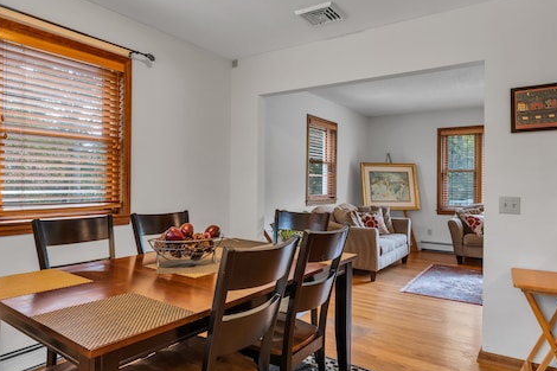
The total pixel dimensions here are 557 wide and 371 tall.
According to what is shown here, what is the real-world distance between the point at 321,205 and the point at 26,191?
13.7 feet

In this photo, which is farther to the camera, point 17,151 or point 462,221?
point 462,221

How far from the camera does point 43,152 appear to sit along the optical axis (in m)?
2.47

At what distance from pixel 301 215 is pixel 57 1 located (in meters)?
2.18

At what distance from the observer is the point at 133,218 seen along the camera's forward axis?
2339mm

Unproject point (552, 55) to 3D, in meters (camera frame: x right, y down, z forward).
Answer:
(1.72, -0.82, 2.58)

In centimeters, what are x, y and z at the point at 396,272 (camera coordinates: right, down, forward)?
(159, 118, 547)

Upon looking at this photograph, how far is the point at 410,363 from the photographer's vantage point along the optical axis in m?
2.68

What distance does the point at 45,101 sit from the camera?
247 centimetres

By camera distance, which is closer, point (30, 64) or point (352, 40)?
point (30, 64)

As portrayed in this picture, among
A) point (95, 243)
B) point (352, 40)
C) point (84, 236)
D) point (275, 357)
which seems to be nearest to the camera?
point (275, 357)

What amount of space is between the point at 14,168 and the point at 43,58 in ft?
2.44

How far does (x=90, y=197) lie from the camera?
9.07ft

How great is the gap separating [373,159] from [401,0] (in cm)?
514

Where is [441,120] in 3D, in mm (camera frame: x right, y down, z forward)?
(2869, -1157, 7140)

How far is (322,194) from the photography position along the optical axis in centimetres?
608

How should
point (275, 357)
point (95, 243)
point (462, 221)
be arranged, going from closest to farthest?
point (275, 357), point (95, 243), point (462, 221)

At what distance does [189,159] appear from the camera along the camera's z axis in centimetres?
353

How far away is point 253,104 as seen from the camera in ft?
12.8

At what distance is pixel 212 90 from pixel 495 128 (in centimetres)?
243

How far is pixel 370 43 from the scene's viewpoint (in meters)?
3.25

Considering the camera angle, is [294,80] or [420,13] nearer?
[420,13]

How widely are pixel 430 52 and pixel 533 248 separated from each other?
1.53m
